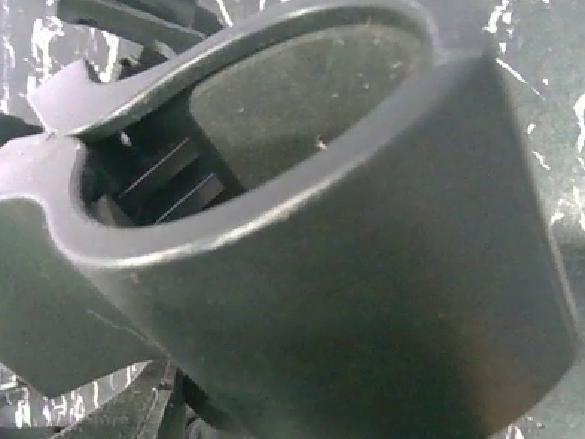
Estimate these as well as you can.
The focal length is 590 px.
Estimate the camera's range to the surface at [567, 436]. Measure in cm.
about 26.9 cm

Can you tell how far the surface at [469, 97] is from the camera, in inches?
about 2.1 in

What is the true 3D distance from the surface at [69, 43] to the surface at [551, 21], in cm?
about 41.1 cm

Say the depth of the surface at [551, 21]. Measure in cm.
about 29.2 cm

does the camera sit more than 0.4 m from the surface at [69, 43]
yes

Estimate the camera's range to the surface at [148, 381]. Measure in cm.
about 10.8 cm

